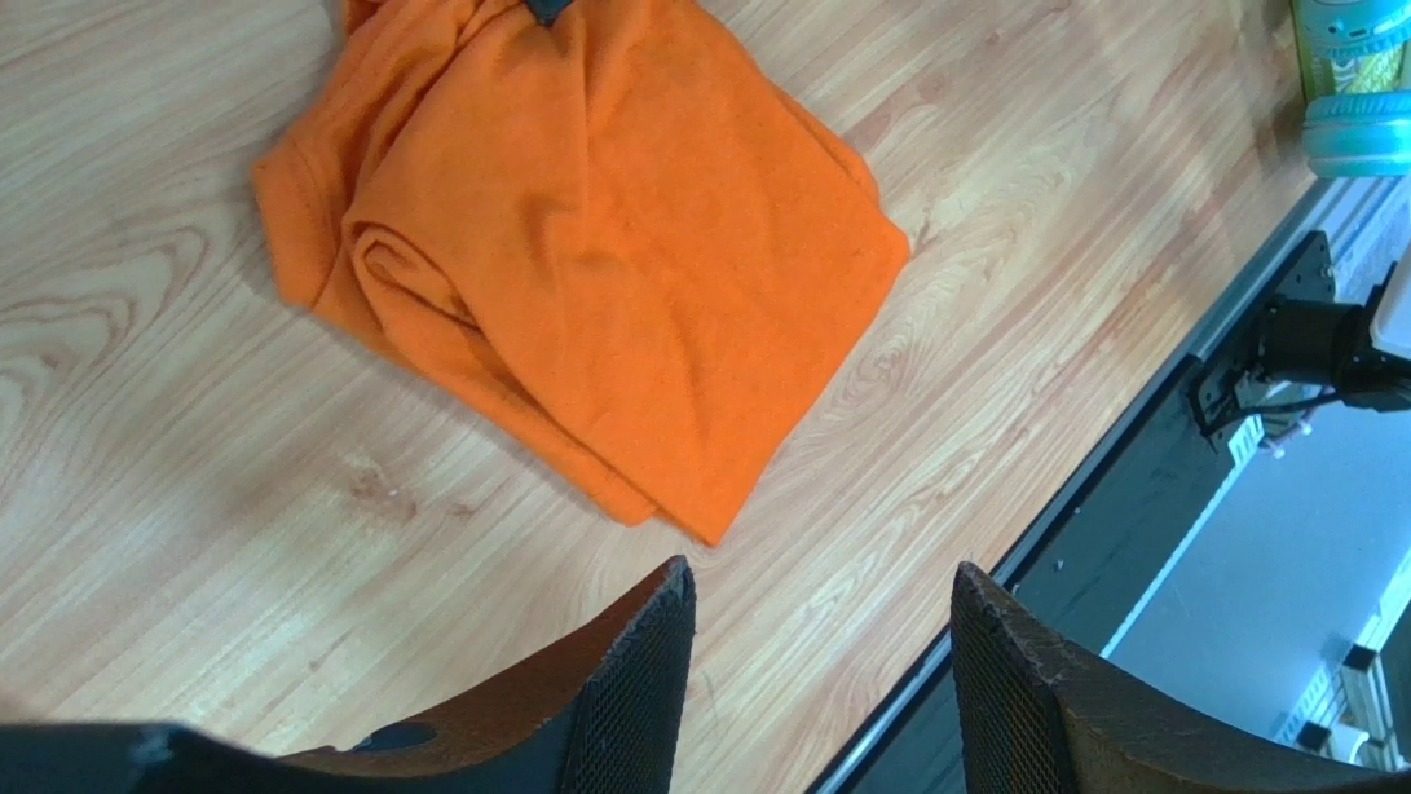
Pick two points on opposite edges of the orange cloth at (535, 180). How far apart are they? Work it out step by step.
Real size ≈ 22.2 cm
Edges: (343, 52), (830, 376)
Size in the image = √((830 − 343)² + (376 − 52)²) = 585 px
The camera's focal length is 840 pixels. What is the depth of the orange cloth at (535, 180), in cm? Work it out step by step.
Distance from the camera = focal length × real size ÷ size in the image = 840 × 22.2 ÷ 585 = 31.9 cm
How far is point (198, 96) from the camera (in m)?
0.256
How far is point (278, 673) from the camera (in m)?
0.304
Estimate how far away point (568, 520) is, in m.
0.358
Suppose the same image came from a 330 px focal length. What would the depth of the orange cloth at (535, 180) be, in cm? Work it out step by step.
Distance from the camera = focal length × real size ÷ size in the image = 330 × 22.2 ÷ 585 = 12.5 cm
